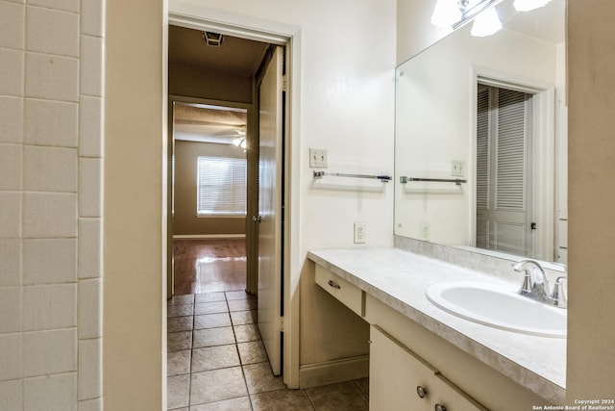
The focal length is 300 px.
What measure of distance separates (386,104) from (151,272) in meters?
1.71

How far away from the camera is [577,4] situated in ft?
1.36

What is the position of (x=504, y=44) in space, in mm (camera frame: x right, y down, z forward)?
(864, -702, 1305)

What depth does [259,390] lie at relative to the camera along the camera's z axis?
169 cm

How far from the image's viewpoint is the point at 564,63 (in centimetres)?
107

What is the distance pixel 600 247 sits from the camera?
39 cm

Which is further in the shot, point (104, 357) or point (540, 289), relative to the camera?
point (540, 289)

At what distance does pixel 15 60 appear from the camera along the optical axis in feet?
1.77

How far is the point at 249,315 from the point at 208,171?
558 cm

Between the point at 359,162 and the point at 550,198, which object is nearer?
the point at 550,198

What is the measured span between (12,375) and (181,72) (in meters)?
3.07

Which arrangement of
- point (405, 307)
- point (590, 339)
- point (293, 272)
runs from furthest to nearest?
point (293, 272) > point (405, 307) > point (590, 339)

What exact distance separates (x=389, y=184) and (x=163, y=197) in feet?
5.00

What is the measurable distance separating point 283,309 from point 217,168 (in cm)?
644

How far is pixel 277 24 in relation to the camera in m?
1.63

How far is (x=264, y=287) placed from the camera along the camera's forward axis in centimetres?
212

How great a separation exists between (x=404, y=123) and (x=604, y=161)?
1.57 meters

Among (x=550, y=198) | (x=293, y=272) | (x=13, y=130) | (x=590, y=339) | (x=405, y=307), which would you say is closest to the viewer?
(x=590, y=339)

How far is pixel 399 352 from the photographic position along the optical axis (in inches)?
39.0

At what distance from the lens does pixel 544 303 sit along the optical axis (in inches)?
38.6

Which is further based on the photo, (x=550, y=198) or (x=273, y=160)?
(x=273, y=160)

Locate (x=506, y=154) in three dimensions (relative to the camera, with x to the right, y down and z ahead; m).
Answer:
(0.88, -0.22, 1.31)

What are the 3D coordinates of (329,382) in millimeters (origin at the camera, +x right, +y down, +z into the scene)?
(129, 1054, 1778)
